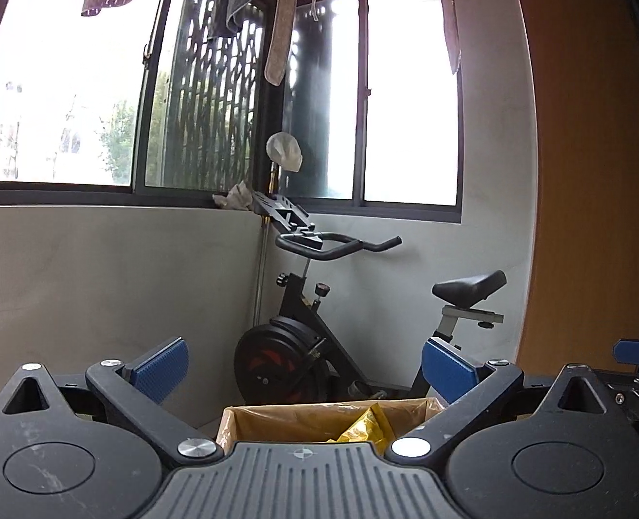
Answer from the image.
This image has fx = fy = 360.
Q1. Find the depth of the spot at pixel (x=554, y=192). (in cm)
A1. 65.2cm

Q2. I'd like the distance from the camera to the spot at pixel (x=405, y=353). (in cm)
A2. 146.4cm

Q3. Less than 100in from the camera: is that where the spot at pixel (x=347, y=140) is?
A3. yes

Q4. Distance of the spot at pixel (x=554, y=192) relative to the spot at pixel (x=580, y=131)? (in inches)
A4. 6.1in

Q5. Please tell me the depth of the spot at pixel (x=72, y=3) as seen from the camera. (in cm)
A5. 88.0cm

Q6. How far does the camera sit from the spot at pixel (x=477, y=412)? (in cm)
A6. 7.2cm

